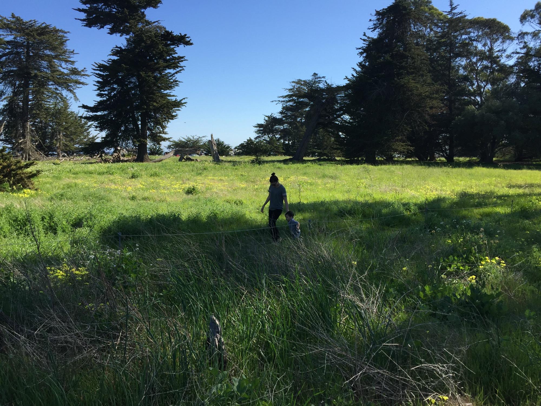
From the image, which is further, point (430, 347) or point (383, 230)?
point (383, 230)

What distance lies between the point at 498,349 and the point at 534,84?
3966 centimetres

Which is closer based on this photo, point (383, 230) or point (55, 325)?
point (55, 325)

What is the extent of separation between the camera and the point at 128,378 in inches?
112

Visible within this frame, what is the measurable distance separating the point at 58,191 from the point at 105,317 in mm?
11335

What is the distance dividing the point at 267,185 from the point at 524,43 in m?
36.7

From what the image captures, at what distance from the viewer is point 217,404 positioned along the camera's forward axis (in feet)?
8.44

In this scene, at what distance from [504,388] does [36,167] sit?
24736 mm

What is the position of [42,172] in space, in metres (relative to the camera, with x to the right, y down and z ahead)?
(-11.62, -1.53, 18.14)

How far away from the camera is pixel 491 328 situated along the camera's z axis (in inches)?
141

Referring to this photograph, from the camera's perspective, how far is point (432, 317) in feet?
13.3

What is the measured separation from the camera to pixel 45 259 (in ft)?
17.0

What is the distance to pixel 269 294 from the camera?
4.32 m

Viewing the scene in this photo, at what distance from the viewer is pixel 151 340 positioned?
3.30 metres

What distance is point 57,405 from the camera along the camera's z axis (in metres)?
2.67

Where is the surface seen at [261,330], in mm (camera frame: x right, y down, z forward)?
(-92, 1303, 3635)

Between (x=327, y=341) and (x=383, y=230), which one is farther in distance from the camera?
(x=383, y=230)

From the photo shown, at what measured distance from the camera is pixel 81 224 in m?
8.53

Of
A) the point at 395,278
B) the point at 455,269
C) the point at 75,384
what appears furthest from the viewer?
the point at 455,269

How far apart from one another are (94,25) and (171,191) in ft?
78.7

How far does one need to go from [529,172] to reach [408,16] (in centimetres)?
1650

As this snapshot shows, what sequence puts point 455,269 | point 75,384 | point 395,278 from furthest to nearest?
1. point 455,269
2. point 395,278
3. point 75,384

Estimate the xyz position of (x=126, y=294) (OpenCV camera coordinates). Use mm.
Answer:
(-1625, 1031, 4016)
